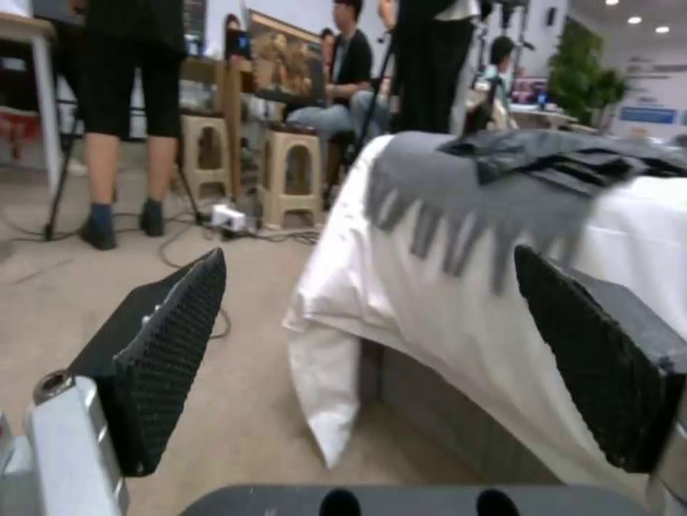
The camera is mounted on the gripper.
Give me the range from the camera to the point at (x=375, y=411). Use mm. Tell me briefly. 880 mm.
Give me the range from the camera to the point at (x=197, y=307). Use mm. Tell me briefly. 103 mm.
Give me the range from the camera to the point at (x=435, y=254). Use mm. Tell me briefly. 613 mm.
